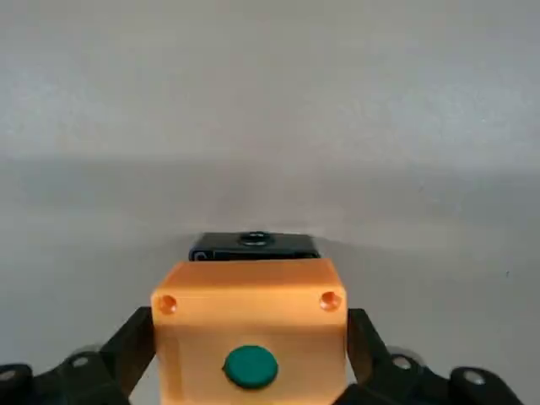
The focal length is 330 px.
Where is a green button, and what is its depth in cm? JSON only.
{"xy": [250, 366], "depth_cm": 12.8}
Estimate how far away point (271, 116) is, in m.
0.191
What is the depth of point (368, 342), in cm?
10.9
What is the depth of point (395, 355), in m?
0.099
